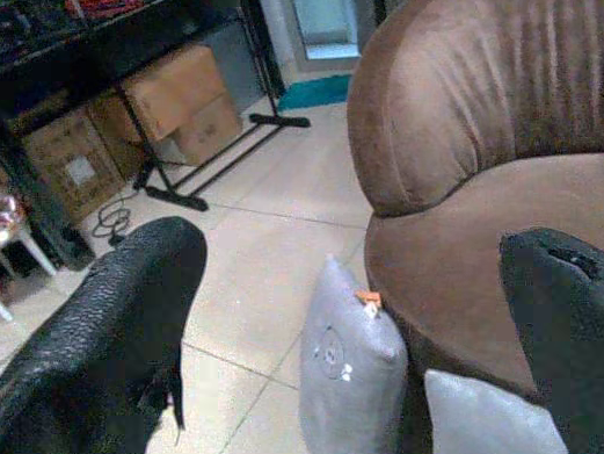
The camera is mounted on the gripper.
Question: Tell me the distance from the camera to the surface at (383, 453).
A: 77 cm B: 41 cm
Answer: A: 77 cm

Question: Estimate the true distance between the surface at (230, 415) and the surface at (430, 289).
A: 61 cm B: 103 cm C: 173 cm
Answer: A: 61 cm

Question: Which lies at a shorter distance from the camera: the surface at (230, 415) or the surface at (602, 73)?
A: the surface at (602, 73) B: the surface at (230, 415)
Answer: A: the surface at (602, 73)

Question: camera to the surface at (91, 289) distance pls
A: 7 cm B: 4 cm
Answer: A: 7 cm

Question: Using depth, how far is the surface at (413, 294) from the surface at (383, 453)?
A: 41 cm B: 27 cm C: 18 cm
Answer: B: 27 cm

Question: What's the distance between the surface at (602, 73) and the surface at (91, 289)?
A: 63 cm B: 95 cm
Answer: B: 95 cm

